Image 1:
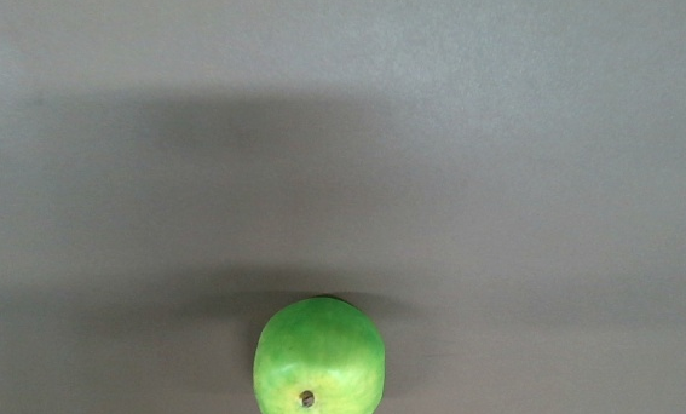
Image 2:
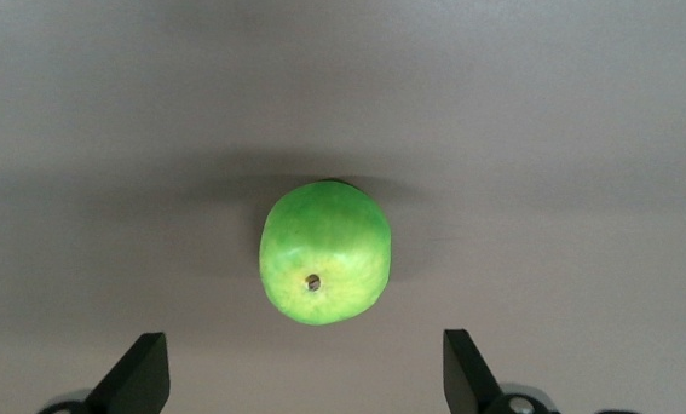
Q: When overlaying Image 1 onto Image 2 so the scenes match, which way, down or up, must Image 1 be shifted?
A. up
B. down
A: A. up
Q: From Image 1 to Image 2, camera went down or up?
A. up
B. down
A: B. down
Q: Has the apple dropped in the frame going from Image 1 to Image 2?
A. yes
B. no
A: B. no
